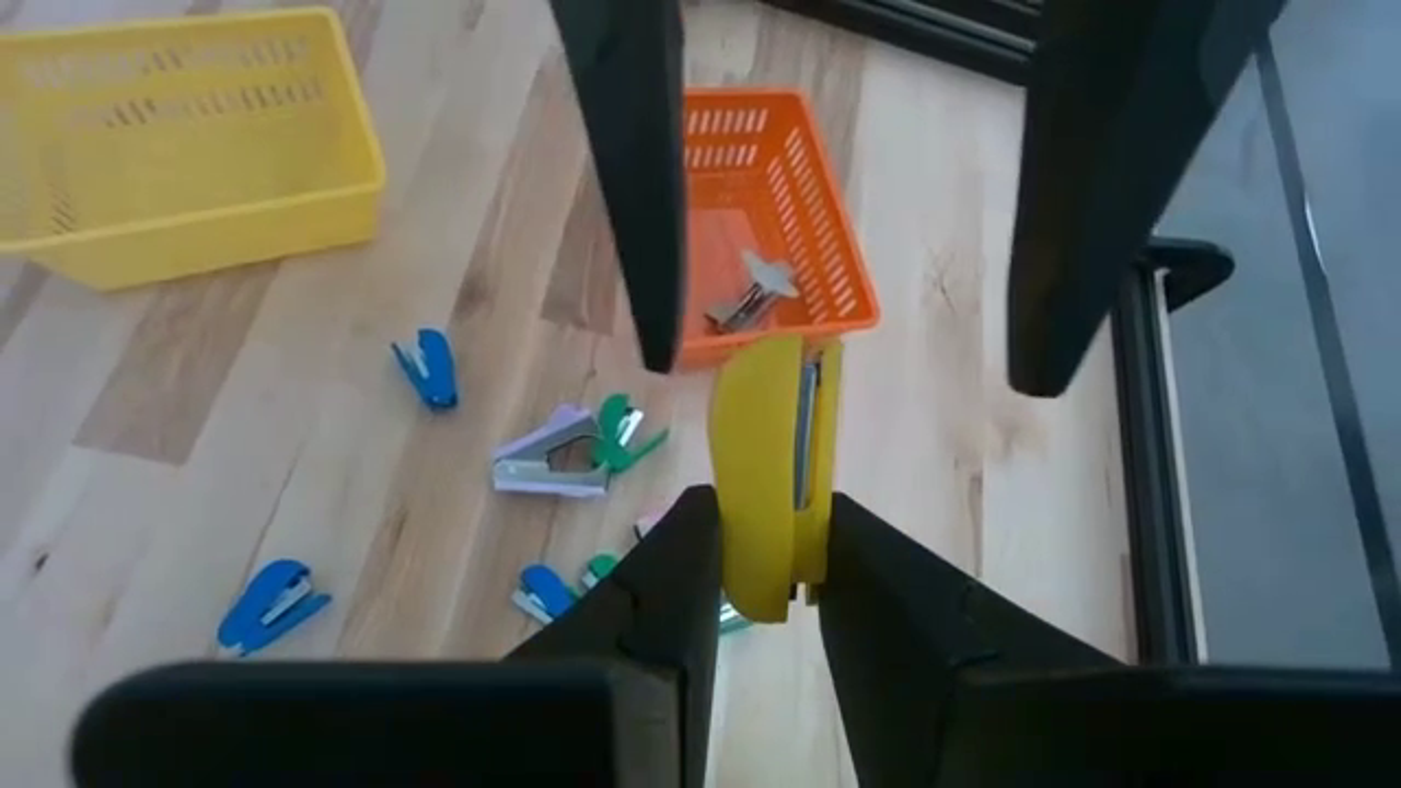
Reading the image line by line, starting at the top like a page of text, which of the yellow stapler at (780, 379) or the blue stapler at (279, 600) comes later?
the blue stapler
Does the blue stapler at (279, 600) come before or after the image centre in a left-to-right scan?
before
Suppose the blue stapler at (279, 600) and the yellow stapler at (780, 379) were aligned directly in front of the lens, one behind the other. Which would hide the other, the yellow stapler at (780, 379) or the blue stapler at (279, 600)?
the yellow stapler
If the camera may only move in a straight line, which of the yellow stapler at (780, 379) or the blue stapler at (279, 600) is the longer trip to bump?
the blue stapler
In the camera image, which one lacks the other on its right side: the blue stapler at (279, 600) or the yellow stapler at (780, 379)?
the yellow stapler
